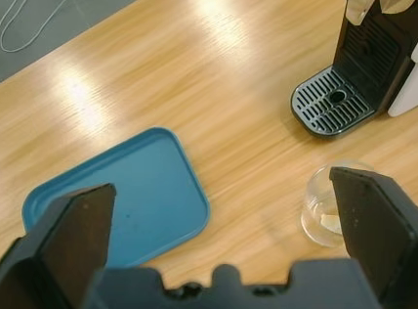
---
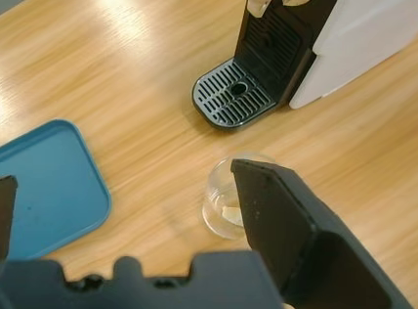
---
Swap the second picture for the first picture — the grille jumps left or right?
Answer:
right
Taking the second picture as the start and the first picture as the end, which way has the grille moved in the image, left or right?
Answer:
right
